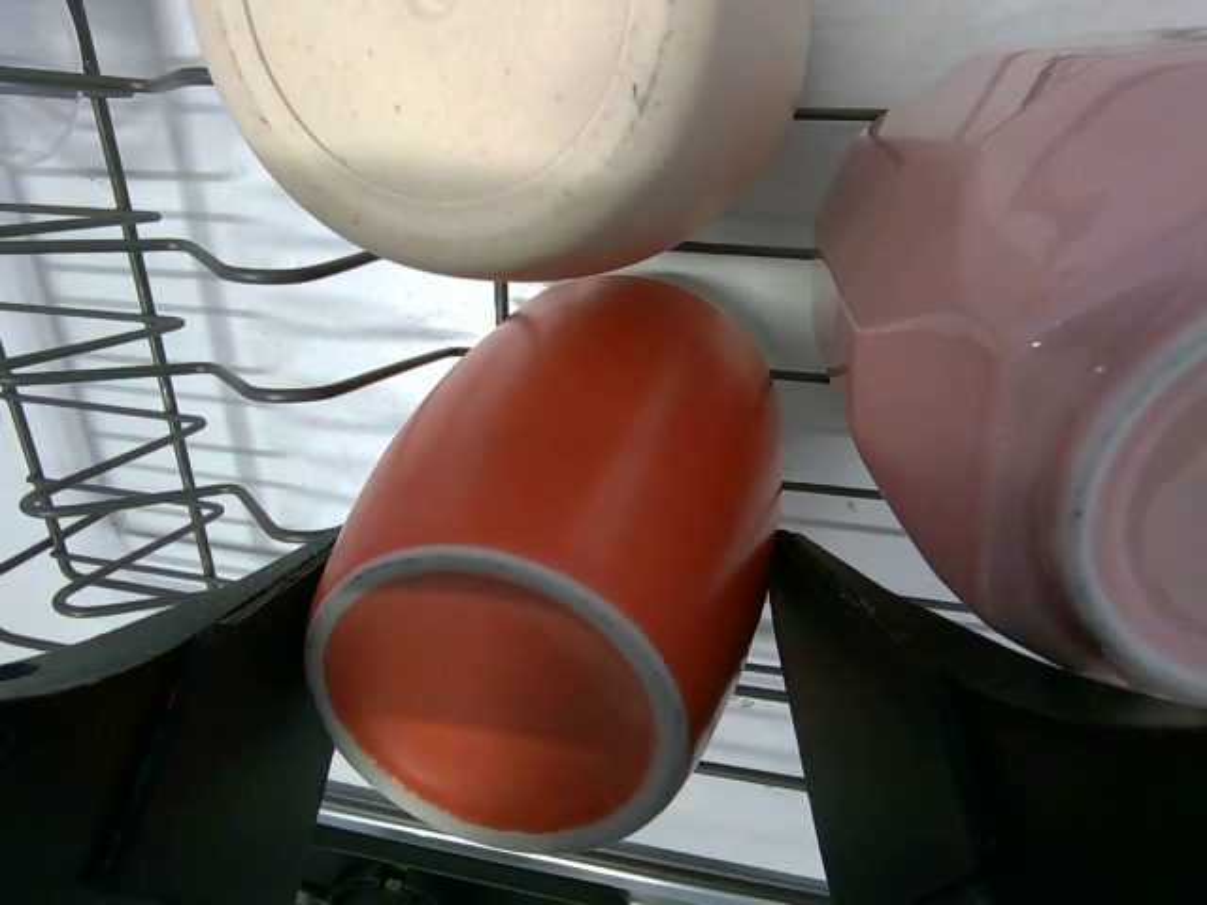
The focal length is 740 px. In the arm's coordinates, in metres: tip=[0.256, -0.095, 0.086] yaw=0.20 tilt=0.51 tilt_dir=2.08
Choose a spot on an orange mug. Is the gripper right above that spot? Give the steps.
Orange mug: pixel (534, 621)
Where the gripper would land: (571, 544)
Error right in the image ≈ 0.007 m (measured parallel to the ground, though from here the point appears left of the landing spot)
Error up in the image ≈ 0.020 m (measured parallel to the ground, though from here the point appears below the landing spot)
Image right, in the arm's axes = (cos(yaw), sin(yaw)) = (cos(0.20), sin(0.20)) = (0.980, 0.199)
Image up, in the arm's axes = (-sin(yaw), cos(yaw)) = (-0.199, 0.980)
Move = error right × image right + error up × image up = 0.007 × (0.980, 0.199) + 0.020 × (-0.199, 0.980) = (0.003, 0.021) m
Target = tip + move = (0.256, -0.095) + (0.003, 0.021) = (0.259, -0.074) m
Length of the move = √(0.003² + 0.021²) = 0.021 m
Lined up (within 0.02 m)? 0.021 ≥ 0.02, so no
